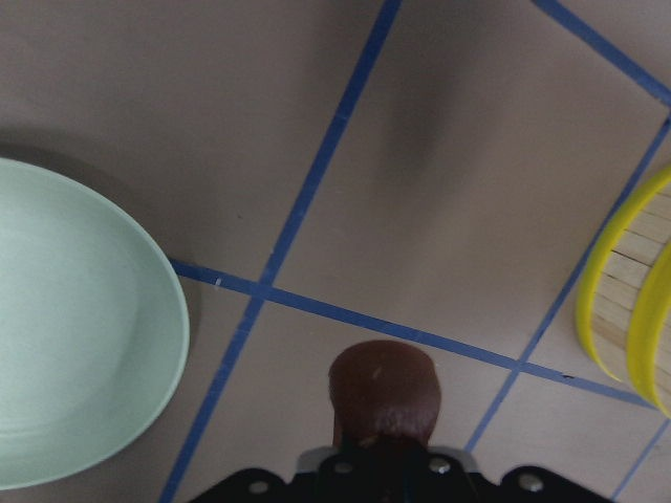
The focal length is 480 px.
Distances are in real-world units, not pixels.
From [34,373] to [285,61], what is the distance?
0.767ft

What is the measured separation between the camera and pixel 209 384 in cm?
32.9

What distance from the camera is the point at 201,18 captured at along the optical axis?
0.818ft

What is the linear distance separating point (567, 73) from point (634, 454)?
0.431m

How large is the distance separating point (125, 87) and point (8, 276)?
12.1 cm

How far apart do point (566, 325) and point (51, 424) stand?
39.4cm

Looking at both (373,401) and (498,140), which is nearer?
(373,401)

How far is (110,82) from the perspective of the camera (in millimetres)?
247

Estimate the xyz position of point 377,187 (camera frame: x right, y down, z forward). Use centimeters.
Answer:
(2.5, -4.1, 31.5)

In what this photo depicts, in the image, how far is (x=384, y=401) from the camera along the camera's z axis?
127 mm

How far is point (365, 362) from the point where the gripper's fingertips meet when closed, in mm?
35

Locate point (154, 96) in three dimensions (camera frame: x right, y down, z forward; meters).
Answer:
(-0.098, -0.081, 0.256)

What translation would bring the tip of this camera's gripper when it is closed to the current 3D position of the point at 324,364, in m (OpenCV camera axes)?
(-0.023, 0.024, 0.193)

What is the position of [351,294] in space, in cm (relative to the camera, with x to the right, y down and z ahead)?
(0.8, 3.1, 33.9)

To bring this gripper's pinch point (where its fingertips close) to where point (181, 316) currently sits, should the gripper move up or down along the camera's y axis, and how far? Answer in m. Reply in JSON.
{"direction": "up", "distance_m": 0.021}

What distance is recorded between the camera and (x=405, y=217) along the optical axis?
0.330 metres

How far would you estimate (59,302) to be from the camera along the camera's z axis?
0.903 ft

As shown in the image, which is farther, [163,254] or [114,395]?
[114,395]

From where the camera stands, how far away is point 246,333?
0.324 m

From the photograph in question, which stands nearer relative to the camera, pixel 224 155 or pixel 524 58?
pixel 224 155

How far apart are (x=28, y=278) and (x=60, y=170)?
0.207ft

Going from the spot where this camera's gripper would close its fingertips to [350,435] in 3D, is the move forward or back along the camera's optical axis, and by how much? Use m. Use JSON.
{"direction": "back", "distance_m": 0.028}

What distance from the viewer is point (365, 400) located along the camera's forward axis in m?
0.129

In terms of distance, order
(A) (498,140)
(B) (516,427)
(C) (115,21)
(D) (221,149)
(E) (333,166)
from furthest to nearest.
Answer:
(B) (516,427), (A) (498,140), (E) (333,166), (D) (221,149), (C) (115,21)

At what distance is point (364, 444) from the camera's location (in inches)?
5.00

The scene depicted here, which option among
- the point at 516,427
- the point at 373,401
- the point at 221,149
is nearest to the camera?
the point at 373,401

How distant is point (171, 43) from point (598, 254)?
1.120 ft
